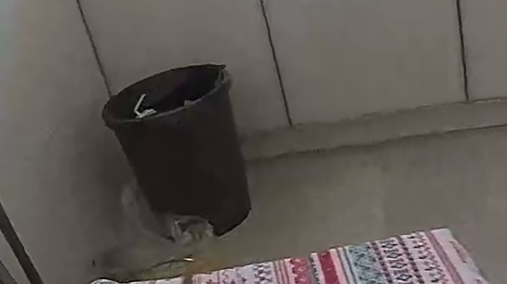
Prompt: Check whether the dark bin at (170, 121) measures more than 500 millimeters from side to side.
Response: no

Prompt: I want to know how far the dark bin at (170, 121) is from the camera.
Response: 1007 millimeters

